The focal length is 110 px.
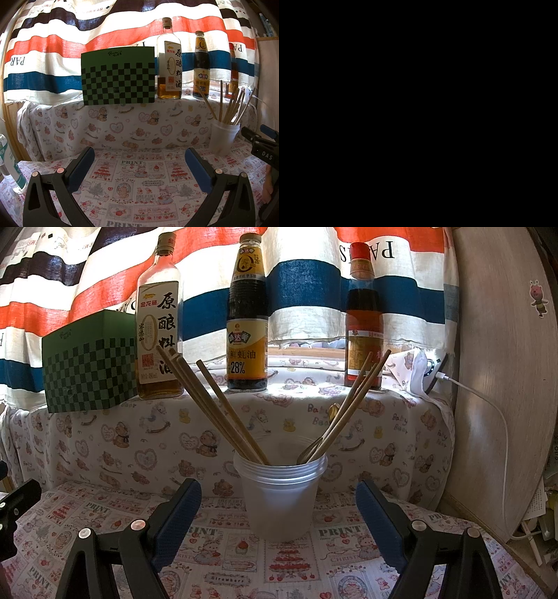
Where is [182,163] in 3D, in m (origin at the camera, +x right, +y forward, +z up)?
(0.112, 0.238, -0.119)

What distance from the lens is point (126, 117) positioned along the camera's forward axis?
0.876 feet

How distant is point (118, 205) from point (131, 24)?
18.32 inches

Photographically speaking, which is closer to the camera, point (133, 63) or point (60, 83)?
point (133, 63)

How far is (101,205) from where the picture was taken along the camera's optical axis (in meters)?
0.131

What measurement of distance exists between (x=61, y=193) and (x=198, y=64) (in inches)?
15.75

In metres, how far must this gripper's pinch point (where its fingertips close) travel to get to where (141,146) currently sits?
0.176

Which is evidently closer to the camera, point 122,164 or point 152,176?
point 152,176

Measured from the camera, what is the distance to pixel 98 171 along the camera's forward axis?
218 mm

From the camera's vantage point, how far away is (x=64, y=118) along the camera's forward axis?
27.0 centimetres

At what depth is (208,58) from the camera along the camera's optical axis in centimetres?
26.2

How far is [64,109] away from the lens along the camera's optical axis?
26.3 cm

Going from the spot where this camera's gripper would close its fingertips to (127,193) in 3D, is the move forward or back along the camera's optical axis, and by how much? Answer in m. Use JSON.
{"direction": "forward", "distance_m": 0.033}

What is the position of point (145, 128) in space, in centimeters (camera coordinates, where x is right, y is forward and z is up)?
(1.7, 27.8, -2.9)

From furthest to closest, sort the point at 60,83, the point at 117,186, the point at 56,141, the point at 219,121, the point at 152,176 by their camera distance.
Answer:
the point at 56,141, the point at 60,83, the point at 219,121, the point at 152,176, the point at 117,186

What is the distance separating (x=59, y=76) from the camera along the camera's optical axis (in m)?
0.245

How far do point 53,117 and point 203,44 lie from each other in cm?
54.7

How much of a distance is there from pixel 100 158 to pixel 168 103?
0.772 feet

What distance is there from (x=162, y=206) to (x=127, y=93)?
0.239 metres

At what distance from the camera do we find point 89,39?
0.259 m

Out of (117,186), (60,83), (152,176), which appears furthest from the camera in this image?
(60,83)

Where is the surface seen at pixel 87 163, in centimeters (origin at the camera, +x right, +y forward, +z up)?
(-4.6, 8.2, -4.2)

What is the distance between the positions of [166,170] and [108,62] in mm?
276

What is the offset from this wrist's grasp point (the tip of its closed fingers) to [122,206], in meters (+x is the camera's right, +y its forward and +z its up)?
(-0.027, 0.003, -0.119)

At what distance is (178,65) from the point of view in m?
0.254

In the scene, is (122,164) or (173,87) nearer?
(122,164)

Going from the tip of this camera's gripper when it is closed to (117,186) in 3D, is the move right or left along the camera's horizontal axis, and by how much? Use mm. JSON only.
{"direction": "left", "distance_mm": 43}
